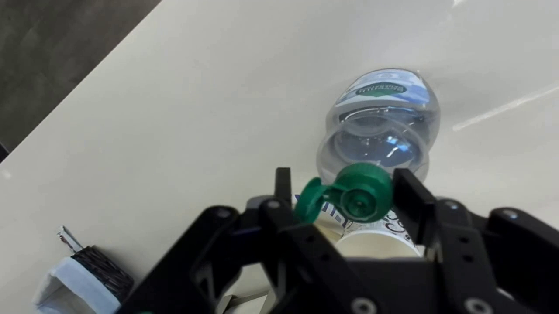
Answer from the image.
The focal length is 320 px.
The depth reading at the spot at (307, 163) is 40.4 centimetres.
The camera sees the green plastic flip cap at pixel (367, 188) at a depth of 14.8 centimetres.
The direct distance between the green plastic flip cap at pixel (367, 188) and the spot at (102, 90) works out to 43.5 centimetres.
